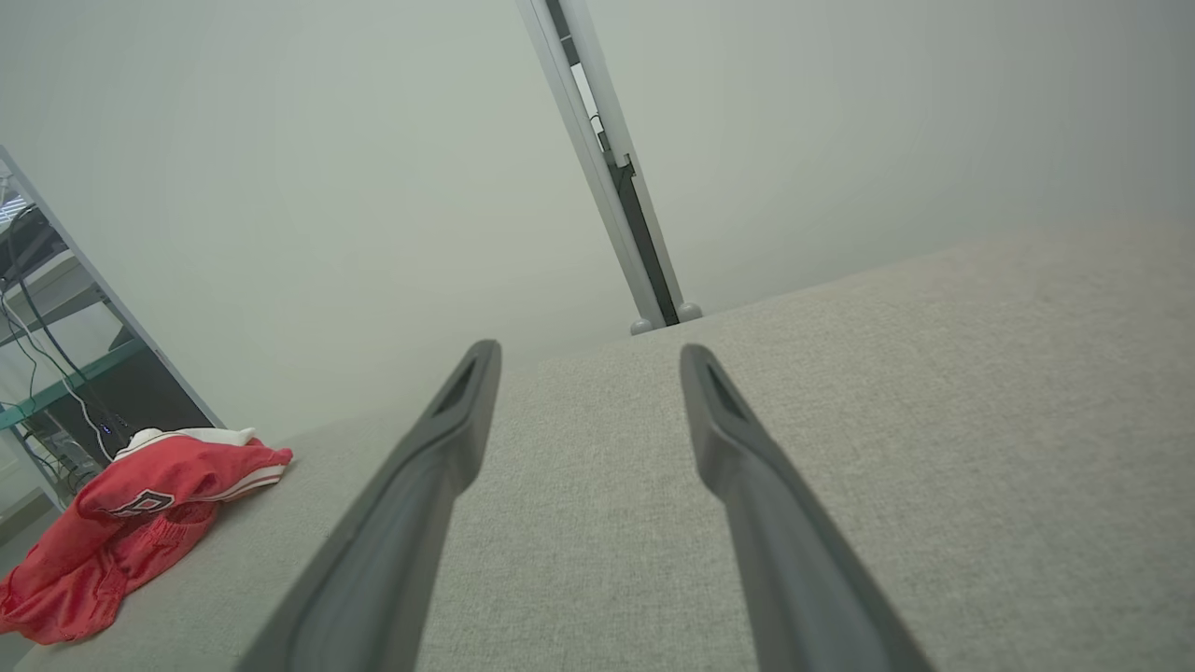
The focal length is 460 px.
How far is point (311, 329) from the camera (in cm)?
86.5
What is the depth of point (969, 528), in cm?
18.3
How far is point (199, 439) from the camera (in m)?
0.473
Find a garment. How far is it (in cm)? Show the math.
Location: (138, 516)
Edges: (92, 480), (167, 568)
Apparent size = √((167 - 92)² + (568 - 480)²) = 116 px
Physical size ≈ 10.3 cm
Distance from the camera = focal length × physical size / apparent size = 460 × 10.3 / 116 = 40.8 cm
